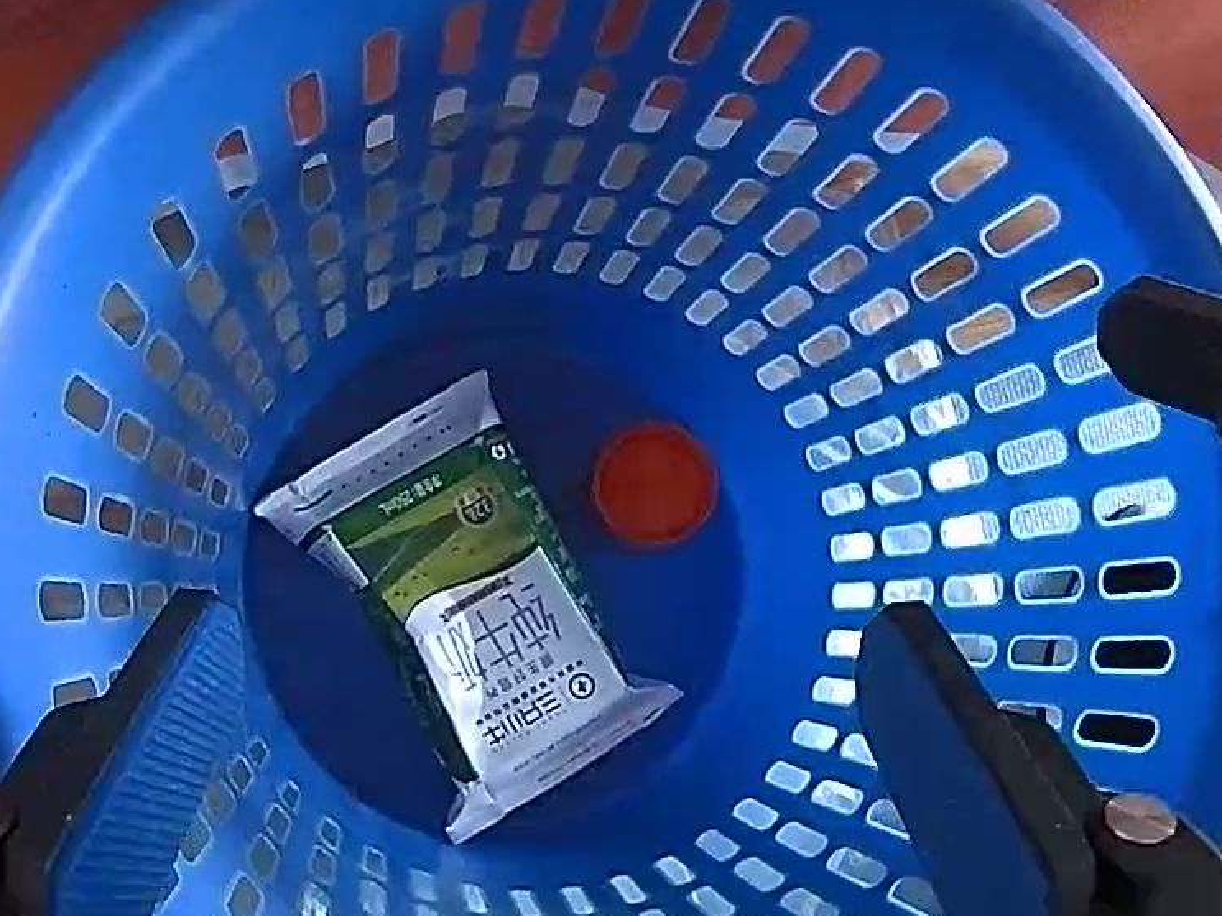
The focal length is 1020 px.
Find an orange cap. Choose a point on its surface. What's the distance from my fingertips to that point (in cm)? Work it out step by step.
Where the fingertips would meet: pixel (537, 611), depth ≈ 13.1 cm
Orange cap: pixel (650, 477), depth ≈ 37.1 cm
Ahead = object depth − fingertip depth = 37.1 − 13.1 = 24.0 cm
Right of the fingertips ≈ 4.1 cm
Down from the fingertips ≈ 1.4 cm
Distance = √(ahead² + right² + down²) = √(24.0² + 4.1² + 1.4²) = 24.4 cm
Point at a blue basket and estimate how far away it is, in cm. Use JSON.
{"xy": [522, 114], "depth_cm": 23.6}
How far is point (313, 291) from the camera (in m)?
0.27
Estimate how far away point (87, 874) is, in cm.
7.2
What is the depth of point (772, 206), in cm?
26.5
